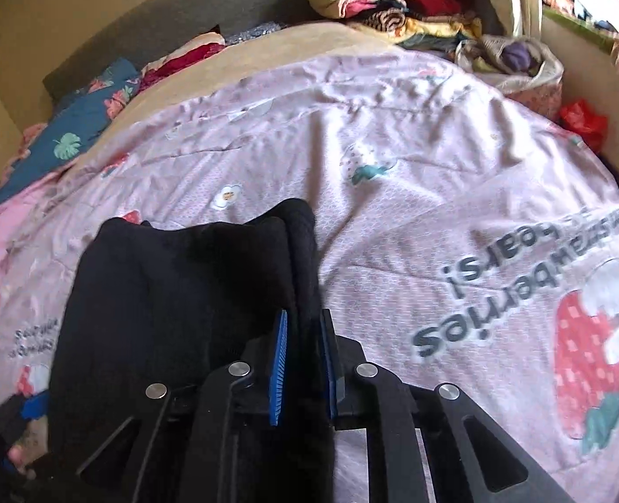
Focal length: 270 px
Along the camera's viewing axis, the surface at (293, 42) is 30.0 inches out.
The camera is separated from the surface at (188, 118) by 16.7 inches.
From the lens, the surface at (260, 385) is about 2.8 inches away.
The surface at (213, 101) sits 16.5 inches from the camera.
